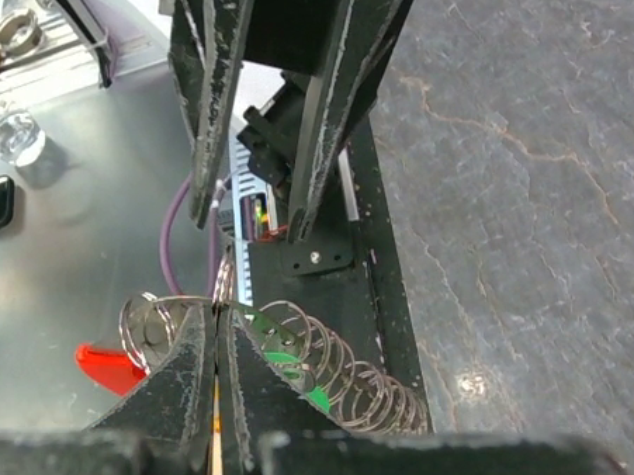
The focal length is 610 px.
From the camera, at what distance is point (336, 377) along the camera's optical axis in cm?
53.1

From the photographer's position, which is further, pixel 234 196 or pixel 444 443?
pixel 234 196

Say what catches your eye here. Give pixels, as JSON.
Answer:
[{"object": "wire coil", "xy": [342, 381]}]

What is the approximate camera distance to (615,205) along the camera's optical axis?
563 millimetres

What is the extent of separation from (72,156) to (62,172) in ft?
0.081

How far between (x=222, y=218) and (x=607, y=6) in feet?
1.465

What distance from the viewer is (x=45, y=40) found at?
2.866 feet

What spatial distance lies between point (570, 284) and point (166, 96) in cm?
50.3

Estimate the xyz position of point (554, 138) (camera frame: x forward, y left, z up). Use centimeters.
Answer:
(60.7, -21.9, 9.3)

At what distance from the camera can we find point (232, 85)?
0.152 m

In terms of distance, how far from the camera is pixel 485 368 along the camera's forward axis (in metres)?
0.520

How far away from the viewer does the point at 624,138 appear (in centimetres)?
59.1

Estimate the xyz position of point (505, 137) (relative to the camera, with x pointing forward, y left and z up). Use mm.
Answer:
(620, -178, 97)

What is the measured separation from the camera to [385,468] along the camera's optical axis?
0.111 feet

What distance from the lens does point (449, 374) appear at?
1.719 ft

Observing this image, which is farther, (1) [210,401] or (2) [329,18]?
(2) [329,18]

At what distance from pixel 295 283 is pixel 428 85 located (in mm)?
260
